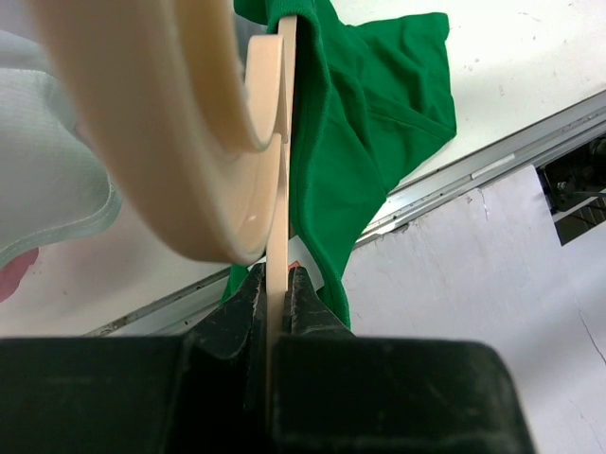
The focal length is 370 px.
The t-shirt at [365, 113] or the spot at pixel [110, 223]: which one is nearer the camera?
The closer one is the spot at pixel [110, 223].
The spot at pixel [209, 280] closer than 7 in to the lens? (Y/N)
N
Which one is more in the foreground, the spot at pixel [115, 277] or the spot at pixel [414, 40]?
The spot at pixel [115, 277] is closer to the camera.
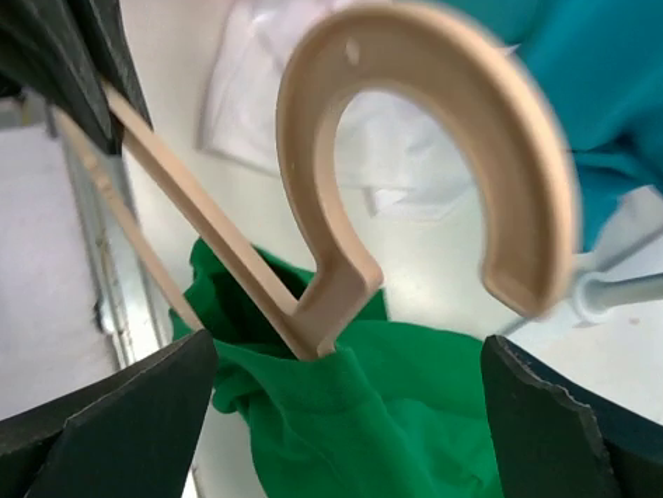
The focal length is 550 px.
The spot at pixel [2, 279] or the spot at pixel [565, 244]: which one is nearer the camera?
The closer one is the spot at pixel [565, 244].
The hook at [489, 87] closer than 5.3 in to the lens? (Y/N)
Y
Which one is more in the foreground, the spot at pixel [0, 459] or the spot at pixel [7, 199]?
The spot at pixel [0, 459] is closer to the camera.
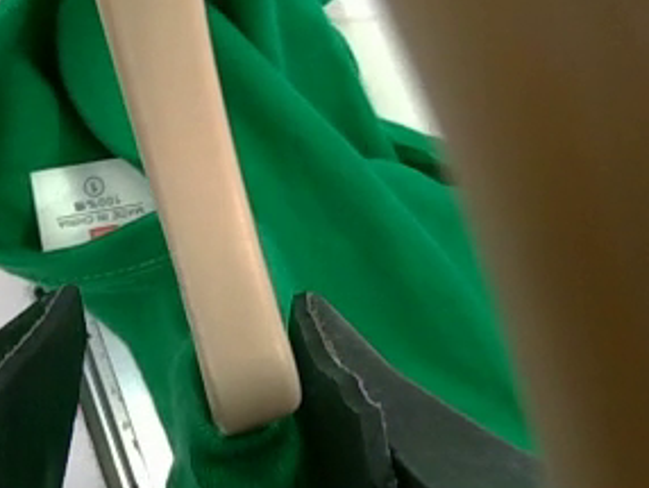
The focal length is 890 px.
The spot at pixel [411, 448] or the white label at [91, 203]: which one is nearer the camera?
The closer one is the spot at pixel [411, 448].
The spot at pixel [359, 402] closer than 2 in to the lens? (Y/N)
N
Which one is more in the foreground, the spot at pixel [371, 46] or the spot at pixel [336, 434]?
The spot at pixel [336, 434] is closer to the camera.
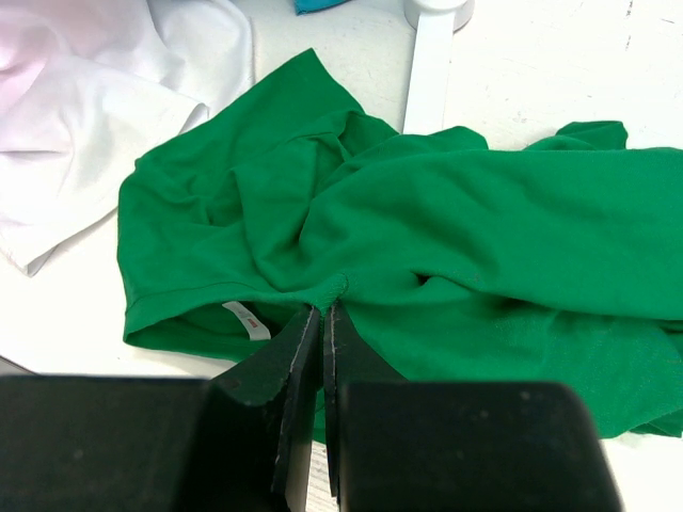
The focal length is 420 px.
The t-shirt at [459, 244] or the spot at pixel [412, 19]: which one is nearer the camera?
The closer one is the t-shirt at [459, 244].
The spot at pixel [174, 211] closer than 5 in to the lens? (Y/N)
N
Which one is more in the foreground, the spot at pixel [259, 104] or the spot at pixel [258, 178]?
The spot at pixel [258, 178] is closer to the camera.
